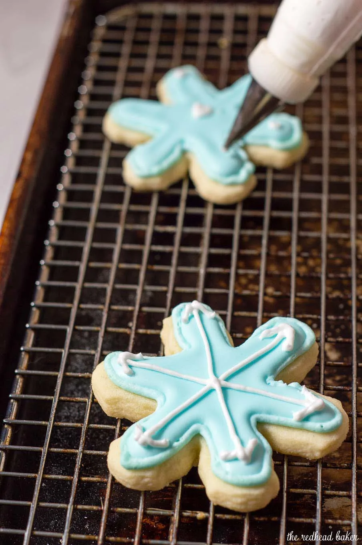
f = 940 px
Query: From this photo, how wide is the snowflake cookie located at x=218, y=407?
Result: 0.079 meters.
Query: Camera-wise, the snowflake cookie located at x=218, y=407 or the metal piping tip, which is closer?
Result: The snowflake cookie.
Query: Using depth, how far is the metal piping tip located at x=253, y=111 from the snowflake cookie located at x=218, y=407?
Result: 0.121 meters.
